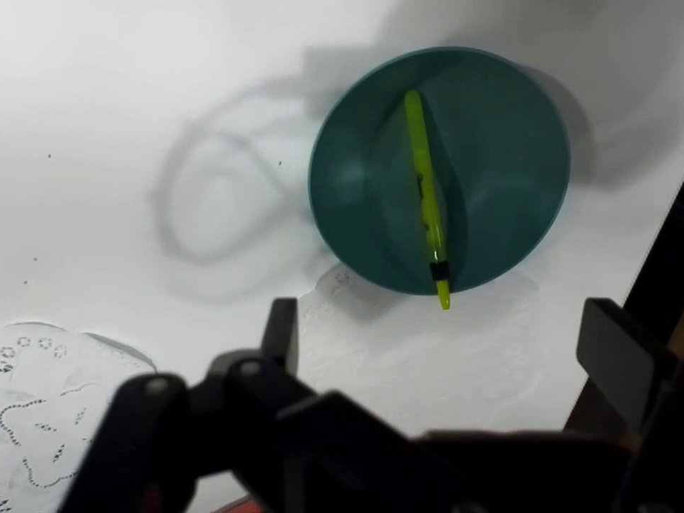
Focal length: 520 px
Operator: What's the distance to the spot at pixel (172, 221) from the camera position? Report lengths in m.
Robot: 0.419 m
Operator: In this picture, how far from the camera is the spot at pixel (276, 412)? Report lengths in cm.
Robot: 9.7 cm
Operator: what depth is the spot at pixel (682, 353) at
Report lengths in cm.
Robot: 51.3 cm
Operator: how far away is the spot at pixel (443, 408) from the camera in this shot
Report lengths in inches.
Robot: 20.7 in
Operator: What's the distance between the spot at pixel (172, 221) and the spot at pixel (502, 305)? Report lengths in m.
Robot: 0.295 m
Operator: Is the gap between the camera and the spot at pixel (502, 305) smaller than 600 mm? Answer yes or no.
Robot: yes
